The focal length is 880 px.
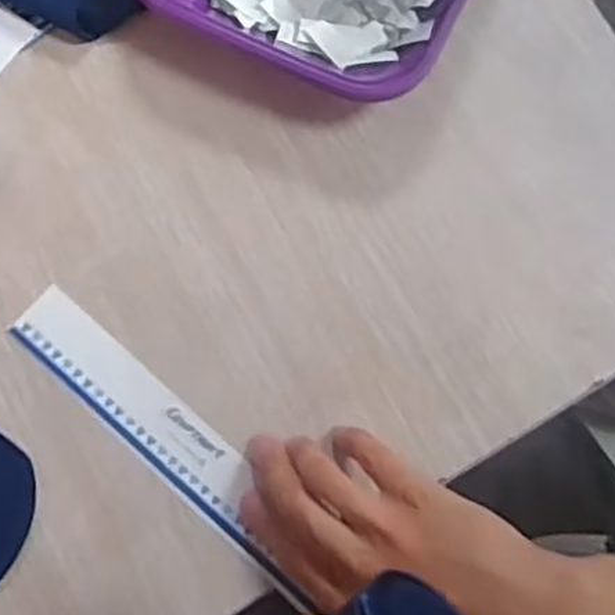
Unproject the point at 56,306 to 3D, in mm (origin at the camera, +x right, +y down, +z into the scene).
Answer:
(-135, -1, 485)

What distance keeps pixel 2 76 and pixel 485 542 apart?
0.362 metres

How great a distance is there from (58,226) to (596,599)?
1.075 feet

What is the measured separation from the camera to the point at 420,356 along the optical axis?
0.472m

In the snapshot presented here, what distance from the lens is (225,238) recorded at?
0.485m

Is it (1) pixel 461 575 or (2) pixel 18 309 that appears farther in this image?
(2) pixel 18 309

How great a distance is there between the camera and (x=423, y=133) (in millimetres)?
498

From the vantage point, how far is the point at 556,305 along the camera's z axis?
18.90 inches

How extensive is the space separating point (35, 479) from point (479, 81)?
0.325m

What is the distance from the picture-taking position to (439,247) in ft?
1.591

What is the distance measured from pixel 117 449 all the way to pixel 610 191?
0.301 m

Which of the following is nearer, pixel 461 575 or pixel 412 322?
pixel 461 575

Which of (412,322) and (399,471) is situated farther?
(412,322)

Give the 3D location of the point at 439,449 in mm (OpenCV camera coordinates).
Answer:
(69, 73, 465)

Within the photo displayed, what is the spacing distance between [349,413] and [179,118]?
0.191 meters

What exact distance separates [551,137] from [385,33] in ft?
0.368

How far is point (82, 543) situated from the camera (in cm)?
46.2

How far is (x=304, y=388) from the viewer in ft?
1.558

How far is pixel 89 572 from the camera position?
46.0cm

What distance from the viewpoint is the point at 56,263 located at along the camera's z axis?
490 millimetres

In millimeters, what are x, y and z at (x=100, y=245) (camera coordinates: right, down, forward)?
(-113, -35, 491)
